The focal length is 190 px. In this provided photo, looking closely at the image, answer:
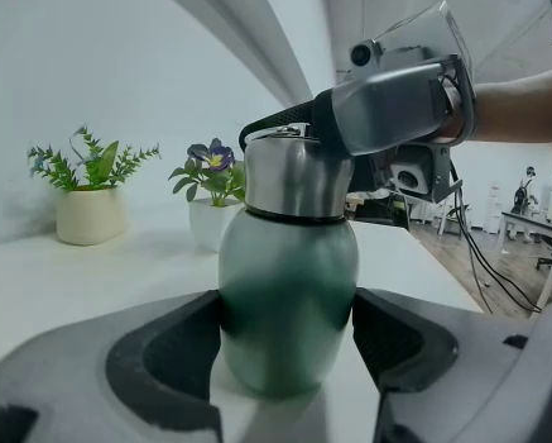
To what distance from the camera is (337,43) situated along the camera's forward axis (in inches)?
85.20

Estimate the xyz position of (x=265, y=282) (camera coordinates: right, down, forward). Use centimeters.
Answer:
(-0.4, 2.2, 6.7)

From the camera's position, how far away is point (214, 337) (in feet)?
0.27

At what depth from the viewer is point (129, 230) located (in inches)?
11.73

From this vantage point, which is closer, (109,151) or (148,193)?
(109,151)

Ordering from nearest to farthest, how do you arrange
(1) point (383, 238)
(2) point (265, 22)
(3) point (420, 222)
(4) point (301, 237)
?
(4) point (301, 237), (1) point (383, 238), (2) point (265, 22), (3) point (420, 222)

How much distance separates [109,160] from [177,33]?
0.40 m

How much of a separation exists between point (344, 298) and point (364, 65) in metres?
0.17

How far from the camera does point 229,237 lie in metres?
0.08

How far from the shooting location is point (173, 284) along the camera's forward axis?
0.606 feet

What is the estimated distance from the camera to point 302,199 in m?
0.07

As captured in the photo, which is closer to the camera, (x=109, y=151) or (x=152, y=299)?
(x=152, y=299)

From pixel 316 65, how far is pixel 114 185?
162.6 cm

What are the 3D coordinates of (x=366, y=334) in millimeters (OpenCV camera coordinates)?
(39, 51, 74)

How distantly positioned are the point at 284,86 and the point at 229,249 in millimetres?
1353

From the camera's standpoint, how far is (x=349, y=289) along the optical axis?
0.247 feet

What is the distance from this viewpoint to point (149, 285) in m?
0.17

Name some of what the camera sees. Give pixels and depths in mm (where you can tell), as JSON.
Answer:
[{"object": "steel lid", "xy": [292, 174], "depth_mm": 62}, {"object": "green plant", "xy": [92, 209]}]
